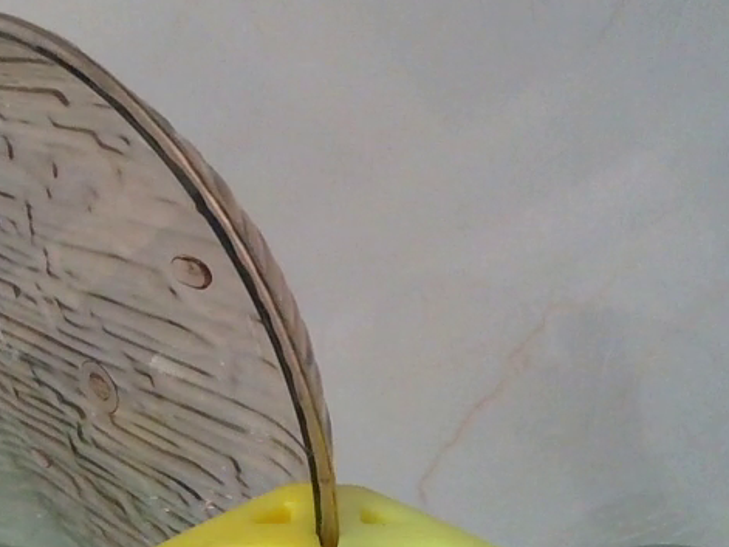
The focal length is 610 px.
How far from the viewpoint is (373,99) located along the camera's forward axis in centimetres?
31.8

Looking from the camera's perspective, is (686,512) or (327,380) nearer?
(686,512)

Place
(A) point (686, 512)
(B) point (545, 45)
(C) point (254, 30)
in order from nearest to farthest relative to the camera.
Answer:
(A) point (686, 512)
(B) point (545, 45)
(C) point (254, 30)

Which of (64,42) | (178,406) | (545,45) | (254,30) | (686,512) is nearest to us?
(178,406)

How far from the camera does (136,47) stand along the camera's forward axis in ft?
1.23

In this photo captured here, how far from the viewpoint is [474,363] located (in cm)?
28.7

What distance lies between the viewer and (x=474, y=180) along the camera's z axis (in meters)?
0.30

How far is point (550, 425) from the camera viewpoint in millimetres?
273

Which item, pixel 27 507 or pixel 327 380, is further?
pixel 327 380

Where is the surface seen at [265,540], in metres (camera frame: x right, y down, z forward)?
(-0.012, 0.032, 0.071)

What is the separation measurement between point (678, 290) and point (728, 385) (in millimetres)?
42

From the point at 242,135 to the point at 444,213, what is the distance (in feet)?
0.41

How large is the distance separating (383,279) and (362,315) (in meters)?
0.02

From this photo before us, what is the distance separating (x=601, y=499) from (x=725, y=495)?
4.6 cm

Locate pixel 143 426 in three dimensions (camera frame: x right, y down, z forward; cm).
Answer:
(-5.4, 3.7, 14.3)

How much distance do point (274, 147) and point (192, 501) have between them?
230 millimetres

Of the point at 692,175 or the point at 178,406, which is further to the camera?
the point at 692,175

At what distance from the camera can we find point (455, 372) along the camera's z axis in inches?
11.40

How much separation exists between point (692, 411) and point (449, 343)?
0.341 ft

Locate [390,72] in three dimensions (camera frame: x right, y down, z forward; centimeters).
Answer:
(1.3, -10.3, 31.6)

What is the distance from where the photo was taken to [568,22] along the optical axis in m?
0.29

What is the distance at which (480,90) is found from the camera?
0.30 metres

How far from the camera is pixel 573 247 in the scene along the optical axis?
27.9 cm
